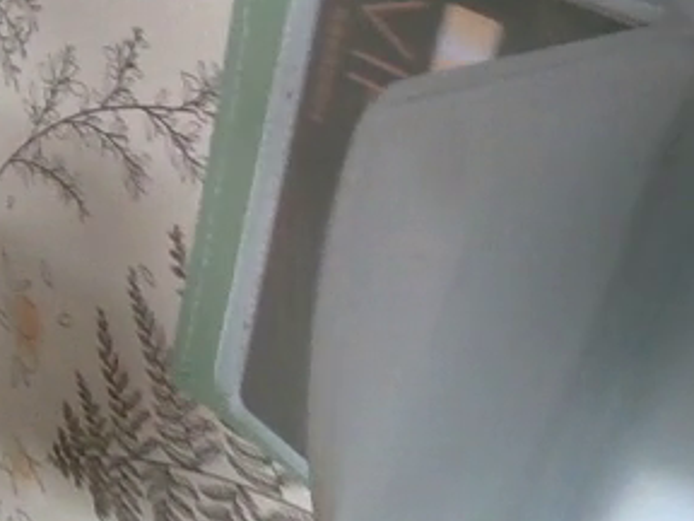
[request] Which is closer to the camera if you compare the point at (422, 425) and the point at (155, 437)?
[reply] point at (422, 425)
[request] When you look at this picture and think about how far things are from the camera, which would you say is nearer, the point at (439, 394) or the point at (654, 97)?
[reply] point at (654, 97)
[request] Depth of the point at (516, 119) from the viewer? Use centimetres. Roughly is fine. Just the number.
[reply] 12
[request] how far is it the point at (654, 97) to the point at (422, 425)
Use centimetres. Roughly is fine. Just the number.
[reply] 6
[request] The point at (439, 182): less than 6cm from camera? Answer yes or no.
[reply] no
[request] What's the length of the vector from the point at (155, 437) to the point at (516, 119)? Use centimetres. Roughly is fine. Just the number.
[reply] 12
